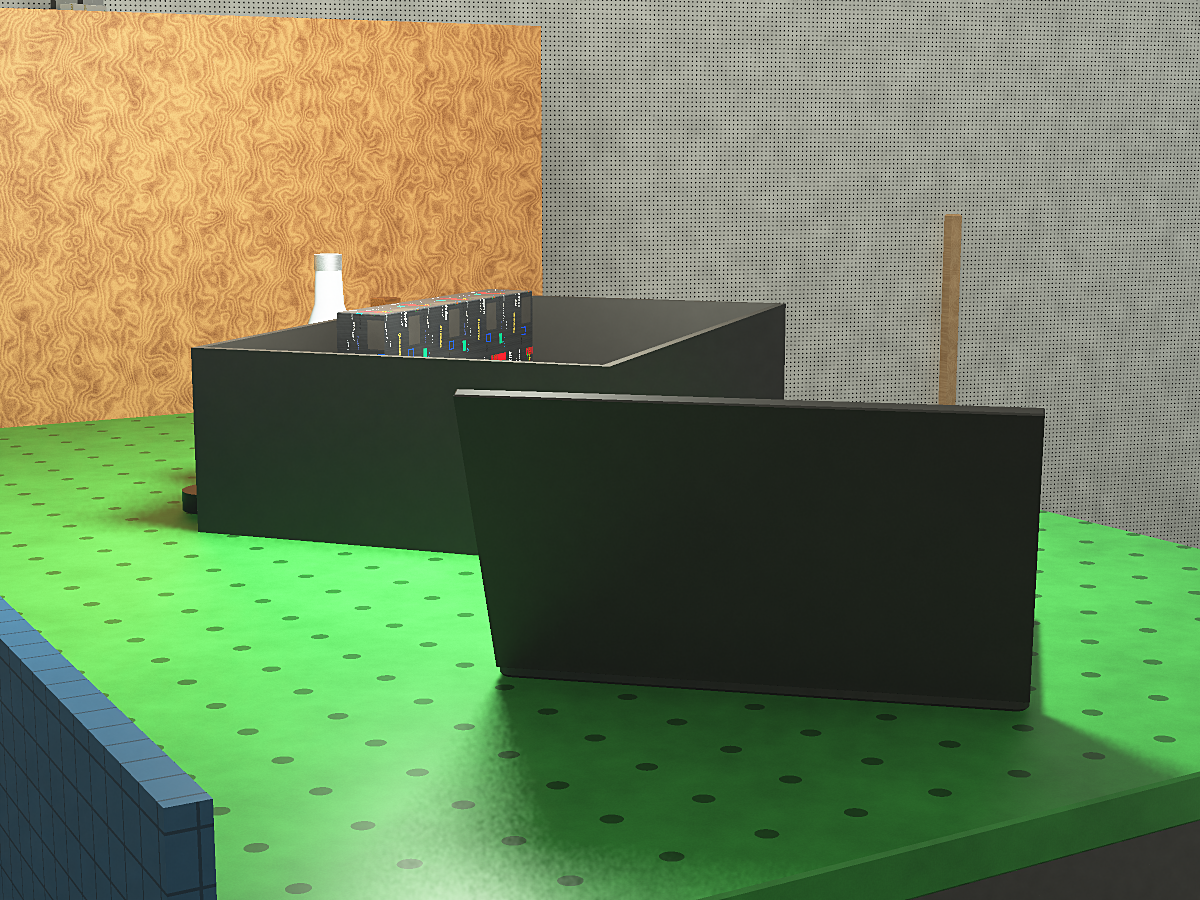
Prompt: Which one is more distant from the lens: the point at (429, 456) or the laptop @ (759, 543)?
Response: The point at (429, 456).

Prompt: Which one is more distant from the lens: the point at (389, 487) or the point at (813, 562)?
Response: The point at (389, 487).

Prompt: Which one is more distant from the lens: the point at (1143, 834) or the point at (552, 657)?
Response: The point at (552, 657).

Prompt: Which one is more distant from the lens: the point at (938, 4) or the point at (698, 602)?
Response: The point at (938, 4).

